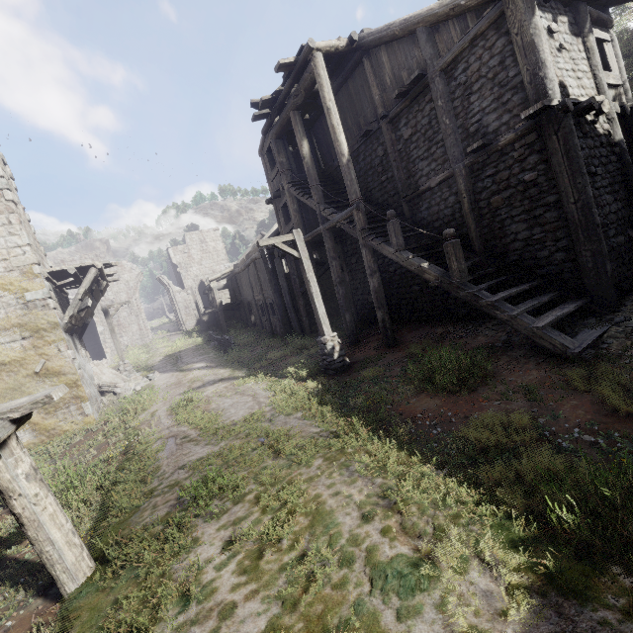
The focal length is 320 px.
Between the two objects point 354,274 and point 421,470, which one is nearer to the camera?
point 421,470

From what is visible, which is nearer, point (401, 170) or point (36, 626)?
point (36, 626)

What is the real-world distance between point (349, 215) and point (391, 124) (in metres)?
3.65

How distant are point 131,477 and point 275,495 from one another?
407cm

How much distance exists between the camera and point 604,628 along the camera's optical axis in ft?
7.30

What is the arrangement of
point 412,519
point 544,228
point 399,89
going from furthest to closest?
point 399,89 > point 544,228 > point 412,519

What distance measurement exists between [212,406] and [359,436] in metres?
6.06

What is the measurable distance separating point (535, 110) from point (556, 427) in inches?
264

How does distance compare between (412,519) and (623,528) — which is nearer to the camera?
(623,528)

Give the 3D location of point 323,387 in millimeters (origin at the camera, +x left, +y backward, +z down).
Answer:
(-217, -9242, 2065)

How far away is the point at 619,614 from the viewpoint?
2.29 metres

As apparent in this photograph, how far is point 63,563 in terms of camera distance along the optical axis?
4277 mm

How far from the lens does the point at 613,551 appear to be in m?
2.68

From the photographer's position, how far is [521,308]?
7.31m

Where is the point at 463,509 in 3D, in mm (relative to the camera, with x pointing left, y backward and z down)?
(-1613, -3477, 2124)

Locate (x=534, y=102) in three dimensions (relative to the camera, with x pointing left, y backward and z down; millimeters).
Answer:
(-5047, -7324, -4955)

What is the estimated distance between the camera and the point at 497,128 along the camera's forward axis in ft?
27.3

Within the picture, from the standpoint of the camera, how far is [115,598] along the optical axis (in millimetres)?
3861

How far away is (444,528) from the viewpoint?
3.36 metres

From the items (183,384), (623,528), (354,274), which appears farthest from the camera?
(354,274)

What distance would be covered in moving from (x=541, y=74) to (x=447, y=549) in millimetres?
9491

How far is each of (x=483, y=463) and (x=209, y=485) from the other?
422 cm

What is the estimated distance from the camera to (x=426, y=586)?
9.43 feet
